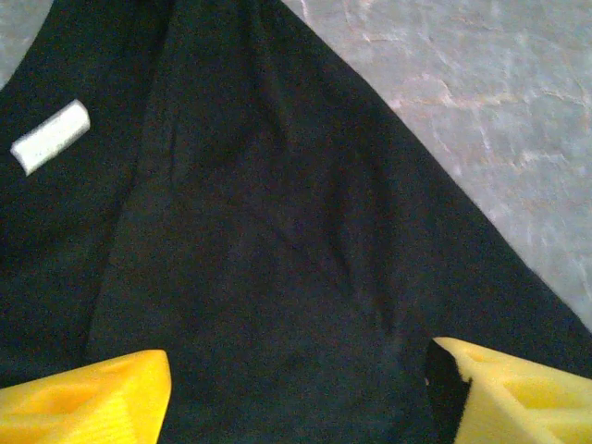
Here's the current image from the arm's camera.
the black cloth at <245, 219> observed depth (cm) ... 18
L/R of the black cloth at <245, 219> w.r.t. gripper ... left
